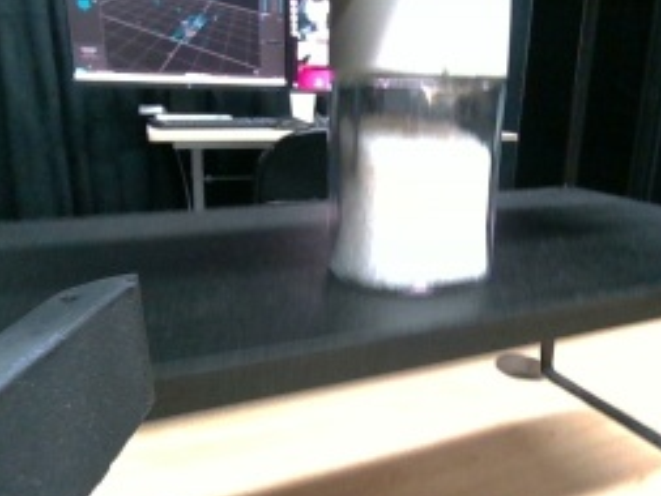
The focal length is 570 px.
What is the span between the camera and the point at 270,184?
1.052 metres

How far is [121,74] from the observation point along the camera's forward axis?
1.614 metres

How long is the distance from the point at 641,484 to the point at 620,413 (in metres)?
0.082

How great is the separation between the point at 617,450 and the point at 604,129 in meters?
1.291

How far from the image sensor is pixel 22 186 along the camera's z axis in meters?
1.792

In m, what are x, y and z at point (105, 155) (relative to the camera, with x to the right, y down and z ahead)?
(-0.709, -0.294, 1.857)

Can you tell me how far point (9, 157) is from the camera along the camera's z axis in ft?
5.826

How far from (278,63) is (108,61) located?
0.489m

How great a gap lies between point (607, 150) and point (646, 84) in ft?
0.629

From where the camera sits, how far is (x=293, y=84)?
1.806m

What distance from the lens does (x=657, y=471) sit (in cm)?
36.2

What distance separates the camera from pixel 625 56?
139.4cm

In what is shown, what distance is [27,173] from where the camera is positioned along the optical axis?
1.791 m

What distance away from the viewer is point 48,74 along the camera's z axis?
5.735 feet

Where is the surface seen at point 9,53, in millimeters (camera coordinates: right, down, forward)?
(-926, -563, 1709)

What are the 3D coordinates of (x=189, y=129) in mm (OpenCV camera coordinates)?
(-353, -300, 1468)
